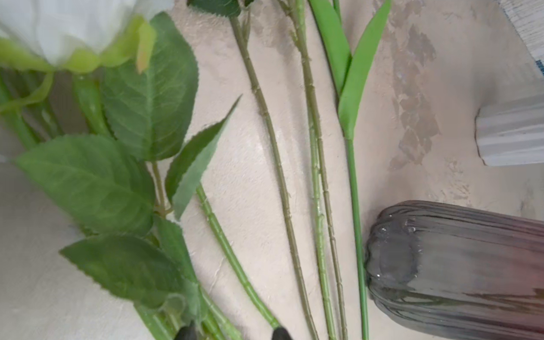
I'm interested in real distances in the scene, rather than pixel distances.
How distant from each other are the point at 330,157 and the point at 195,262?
0.137 meters

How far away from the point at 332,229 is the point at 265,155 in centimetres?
8.2

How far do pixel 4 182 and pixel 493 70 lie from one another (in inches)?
24.13

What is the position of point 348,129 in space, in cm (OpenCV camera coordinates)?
(6.2, -3.2, 25.5)

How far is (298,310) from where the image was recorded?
0.214 metres

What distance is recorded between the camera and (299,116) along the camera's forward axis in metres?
0.228

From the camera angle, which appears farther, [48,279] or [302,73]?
[302,73]

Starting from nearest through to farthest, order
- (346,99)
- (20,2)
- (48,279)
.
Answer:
(20,2), (48,279), (346,99)

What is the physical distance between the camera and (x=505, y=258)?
0.666 feet

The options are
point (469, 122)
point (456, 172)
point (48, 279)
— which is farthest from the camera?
point (469, 122)

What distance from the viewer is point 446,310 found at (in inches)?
8.75

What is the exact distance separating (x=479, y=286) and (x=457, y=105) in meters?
0.270

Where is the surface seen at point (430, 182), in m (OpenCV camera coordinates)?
(0.175, 0.014, 0.351)

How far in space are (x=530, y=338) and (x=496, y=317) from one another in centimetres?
1.7

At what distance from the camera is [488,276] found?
0.207m

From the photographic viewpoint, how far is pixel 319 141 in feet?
0.702

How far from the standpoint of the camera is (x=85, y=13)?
0.069m

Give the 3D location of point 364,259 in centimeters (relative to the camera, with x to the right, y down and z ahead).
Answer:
(7.8, 7.4, 26.3)

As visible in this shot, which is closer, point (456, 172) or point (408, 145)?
point (408, 145)

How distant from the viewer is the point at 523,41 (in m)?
0.626

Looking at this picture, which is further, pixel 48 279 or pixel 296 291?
pixel 296 291

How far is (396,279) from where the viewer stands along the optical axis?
0.795 feet

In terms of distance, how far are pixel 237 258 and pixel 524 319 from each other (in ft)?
0.589
